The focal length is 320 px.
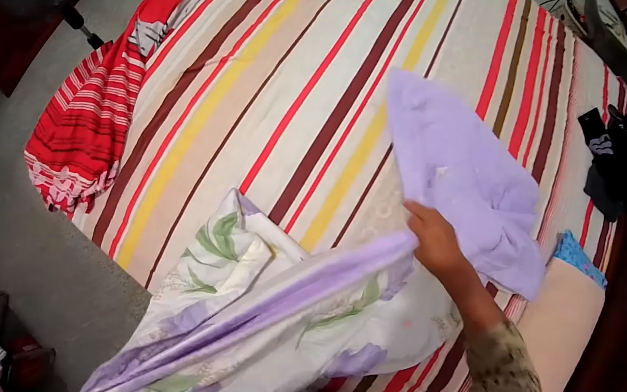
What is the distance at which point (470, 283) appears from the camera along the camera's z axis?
0.446 meters

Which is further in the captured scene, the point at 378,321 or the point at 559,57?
the point at 559,57

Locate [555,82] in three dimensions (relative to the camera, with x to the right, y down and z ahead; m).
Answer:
(0.951, -0.414, 0.917)

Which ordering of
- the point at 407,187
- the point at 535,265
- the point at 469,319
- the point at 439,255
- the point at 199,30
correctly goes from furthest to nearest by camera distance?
the point at 199,30, the point at 535,265, the point at 407,187, the point at 439,255, the point at 469,319

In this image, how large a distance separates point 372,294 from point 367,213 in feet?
0.943

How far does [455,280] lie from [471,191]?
418 millimetres

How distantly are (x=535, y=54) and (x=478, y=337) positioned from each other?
1.108 metres

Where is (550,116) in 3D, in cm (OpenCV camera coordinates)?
(87.2, -26.7, 89.9)

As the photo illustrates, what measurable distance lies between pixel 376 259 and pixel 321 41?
26.89 inches

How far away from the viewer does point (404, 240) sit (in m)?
0.527

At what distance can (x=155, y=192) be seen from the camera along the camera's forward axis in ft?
2.646

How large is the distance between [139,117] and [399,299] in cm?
89.1

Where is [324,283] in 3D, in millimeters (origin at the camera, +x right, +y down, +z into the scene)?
(20, 143, 511)

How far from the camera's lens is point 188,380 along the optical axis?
0.447 meters

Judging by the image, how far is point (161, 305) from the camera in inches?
28.49

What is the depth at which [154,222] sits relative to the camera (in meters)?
0.804

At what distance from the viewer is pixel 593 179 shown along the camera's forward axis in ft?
2.849

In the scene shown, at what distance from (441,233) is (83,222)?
38.22 inches

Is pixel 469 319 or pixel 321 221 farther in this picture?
pixel 321 221

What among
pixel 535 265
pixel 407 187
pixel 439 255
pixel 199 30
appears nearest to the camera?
pixel 439 255

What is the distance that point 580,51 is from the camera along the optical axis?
0.956 meters

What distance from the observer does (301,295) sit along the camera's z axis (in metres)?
0.499

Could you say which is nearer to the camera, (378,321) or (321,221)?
(378,321)
